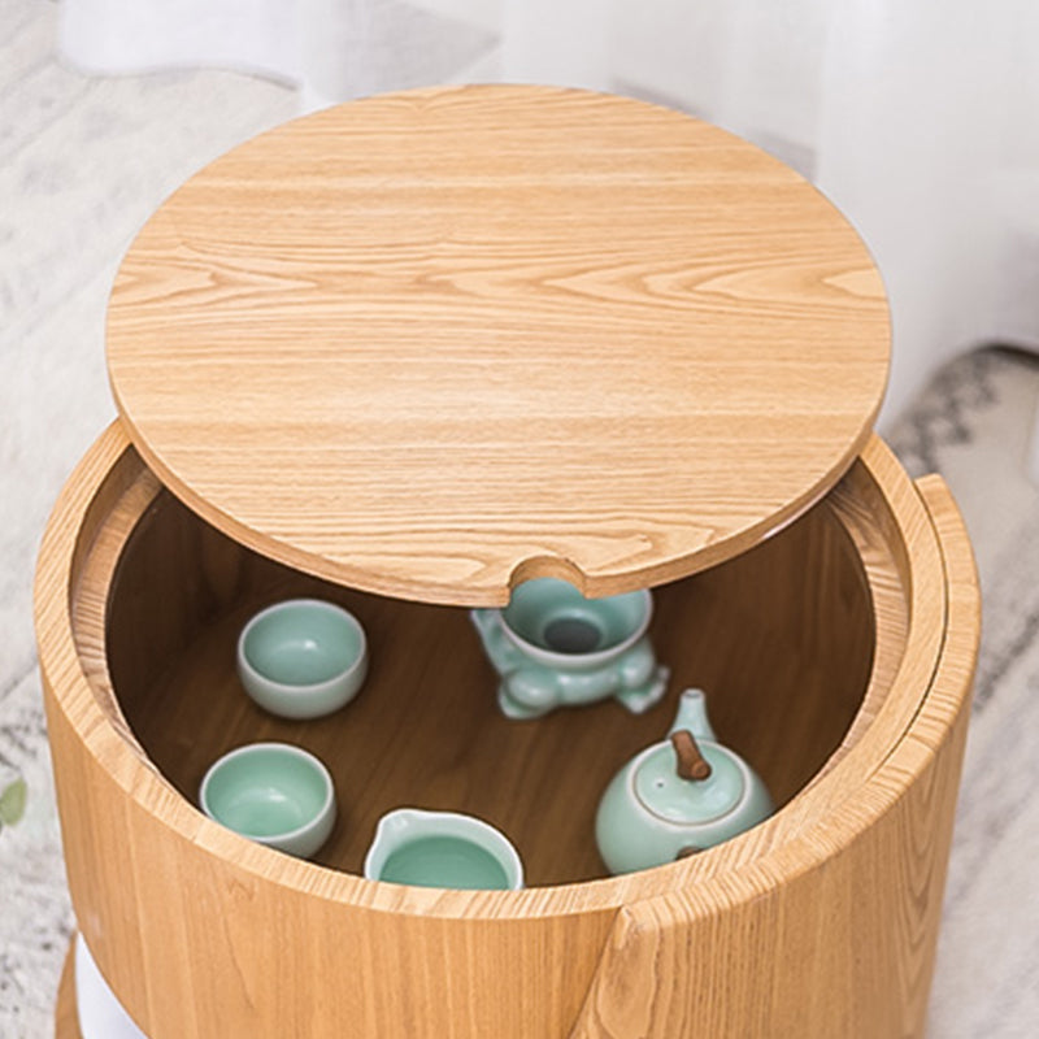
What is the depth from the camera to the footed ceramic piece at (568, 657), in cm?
184.0
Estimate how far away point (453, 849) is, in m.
1.693
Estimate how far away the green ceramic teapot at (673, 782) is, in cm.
171.4
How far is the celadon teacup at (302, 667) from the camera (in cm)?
184.1
